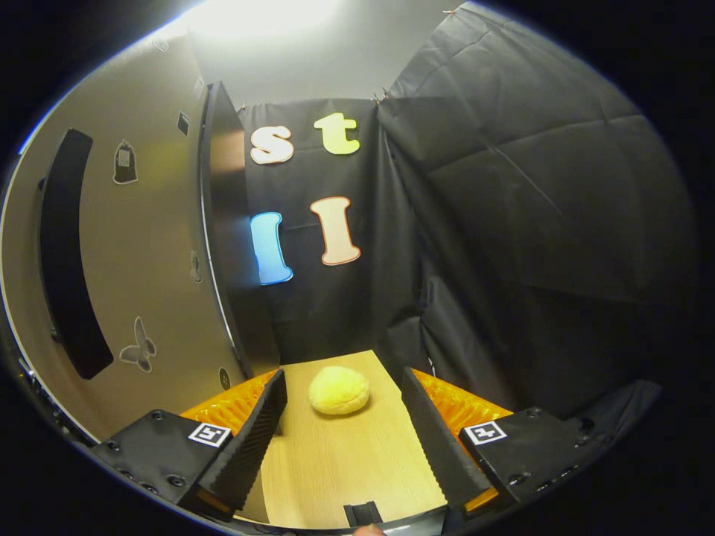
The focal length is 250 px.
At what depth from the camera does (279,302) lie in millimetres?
878

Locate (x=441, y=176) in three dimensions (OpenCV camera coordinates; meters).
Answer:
(0.277, -0.337, 0.686)

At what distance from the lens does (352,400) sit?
485 millimetres

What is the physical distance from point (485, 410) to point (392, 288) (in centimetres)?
92.8

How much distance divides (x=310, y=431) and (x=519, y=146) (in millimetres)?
884

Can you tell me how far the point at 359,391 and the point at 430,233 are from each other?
0.68 meters

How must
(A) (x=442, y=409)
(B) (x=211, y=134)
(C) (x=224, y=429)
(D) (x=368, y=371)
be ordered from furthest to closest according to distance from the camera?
1. (D) (x=368, y=371)
2. (B) (x=211, y=134)
3. (A) (x=442, y=409)
4. (C) (x=224, y=429)

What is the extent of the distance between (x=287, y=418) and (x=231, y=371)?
0.29m

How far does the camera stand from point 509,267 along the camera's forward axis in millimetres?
521

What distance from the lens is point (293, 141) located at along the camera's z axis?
92.4cm

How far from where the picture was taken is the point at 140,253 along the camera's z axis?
164 mm

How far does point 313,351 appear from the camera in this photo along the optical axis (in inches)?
36.51

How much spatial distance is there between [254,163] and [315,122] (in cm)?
40.6

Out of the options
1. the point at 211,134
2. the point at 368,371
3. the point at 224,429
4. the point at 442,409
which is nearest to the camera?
the point at 224,429

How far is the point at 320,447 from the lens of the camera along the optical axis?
36.2 centimetres

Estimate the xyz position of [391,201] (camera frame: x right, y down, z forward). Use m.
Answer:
(0.153, -0.335, 1.005)

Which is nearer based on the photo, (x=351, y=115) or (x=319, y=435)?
(x=319, y=435)

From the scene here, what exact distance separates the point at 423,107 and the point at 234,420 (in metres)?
1.00

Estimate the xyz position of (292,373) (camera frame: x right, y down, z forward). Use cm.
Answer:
(-22.8, 42.8, 74.4)

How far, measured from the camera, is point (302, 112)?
95.1 cm

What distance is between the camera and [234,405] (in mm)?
90

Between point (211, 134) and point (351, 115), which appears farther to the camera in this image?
point (351, 115)

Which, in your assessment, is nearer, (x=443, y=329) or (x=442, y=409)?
(x=442, y=409)
